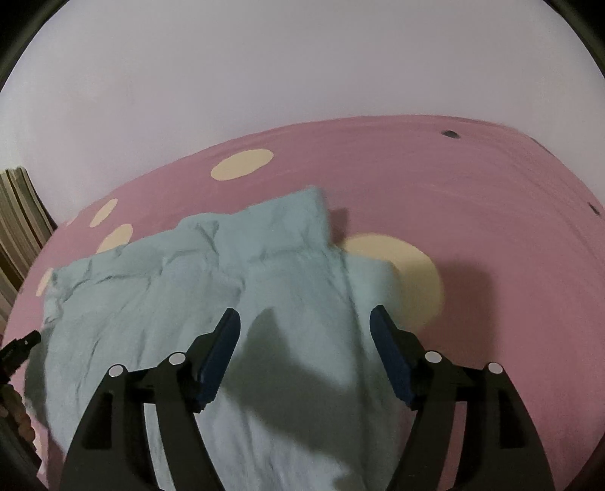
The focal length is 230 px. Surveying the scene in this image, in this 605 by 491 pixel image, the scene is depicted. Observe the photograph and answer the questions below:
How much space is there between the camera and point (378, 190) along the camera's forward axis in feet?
0.823

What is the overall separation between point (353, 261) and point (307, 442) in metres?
0.119

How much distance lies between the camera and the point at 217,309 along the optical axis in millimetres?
153

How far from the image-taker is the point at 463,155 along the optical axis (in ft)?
0.944

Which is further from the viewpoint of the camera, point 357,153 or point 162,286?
point 357,153

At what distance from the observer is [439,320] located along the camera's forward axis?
0.141 meters

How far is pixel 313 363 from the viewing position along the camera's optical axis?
0.117 meters

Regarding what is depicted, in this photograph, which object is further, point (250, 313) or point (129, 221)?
point (129, 221)

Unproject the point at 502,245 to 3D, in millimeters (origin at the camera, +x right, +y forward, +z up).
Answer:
(199, 170, 7)

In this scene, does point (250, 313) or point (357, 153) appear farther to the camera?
point (357, 153)

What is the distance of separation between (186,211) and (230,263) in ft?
0.576

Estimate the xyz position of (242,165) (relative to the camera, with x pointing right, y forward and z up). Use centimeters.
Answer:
(-10.1, 35.5, 14.3)

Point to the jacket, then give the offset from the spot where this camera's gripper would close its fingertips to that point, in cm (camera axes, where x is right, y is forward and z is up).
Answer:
(226, 287), offset (-5.9, 3.5, 1.0)

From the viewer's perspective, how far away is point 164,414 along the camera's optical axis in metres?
0.046

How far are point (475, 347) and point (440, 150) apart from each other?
1.017 ft

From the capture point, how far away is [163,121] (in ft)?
1.297

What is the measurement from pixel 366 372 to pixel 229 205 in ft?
0.813

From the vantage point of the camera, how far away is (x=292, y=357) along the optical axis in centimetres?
12.1
